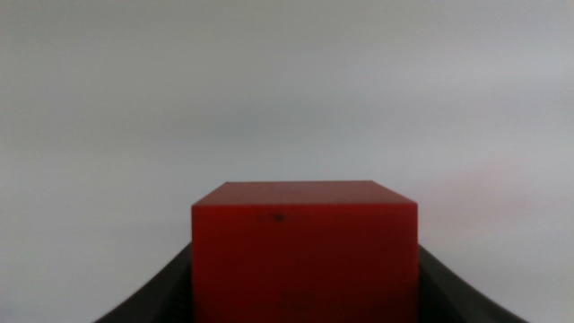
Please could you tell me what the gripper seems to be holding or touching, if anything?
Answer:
A red block, it seems
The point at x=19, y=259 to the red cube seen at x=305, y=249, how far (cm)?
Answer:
27.5
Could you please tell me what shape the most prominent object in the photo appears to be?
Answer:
Boxy, like a cube
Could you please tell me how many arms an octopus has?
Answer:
Eight arms
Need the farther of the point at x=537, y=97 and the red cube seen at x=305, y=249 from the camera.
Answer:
point at x=537, y=97
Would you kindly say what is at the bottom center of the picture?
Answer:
It is a red block with a small dark mark near its top edge.
